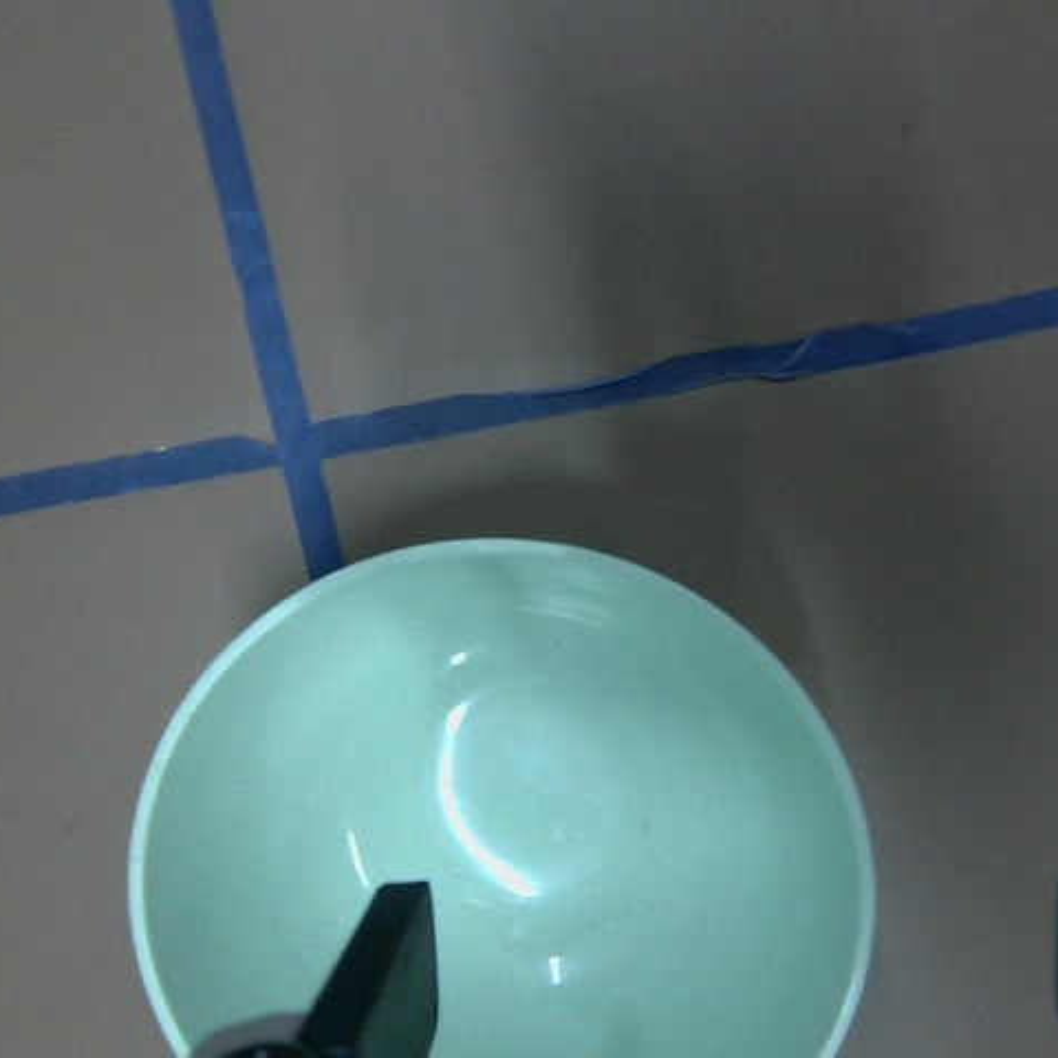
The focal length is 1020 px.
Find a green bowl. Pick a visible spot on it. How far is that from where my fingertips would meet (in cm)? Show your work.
Where the fingertips would meet: at (739, 899), depth ≈ 16.0 cm
Green bowl: at (519, 726), depth ≈ 26.1 cm
Forward = object depth − fingertip depth = 26.1 − 16.0 = 10.1 cm
Right of the fingertips ≈ -4.9 cm
Down from the fingertips ≈ -0.8 cm
Total distance = √(forward² + right² + down²) = √(10.1² + (-4.9)² + (-0.8)²) = 11.3 cm
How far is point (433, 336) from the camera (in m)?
0.26
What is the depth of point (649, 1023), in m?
0.25
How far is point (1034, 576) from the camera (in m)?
0.27
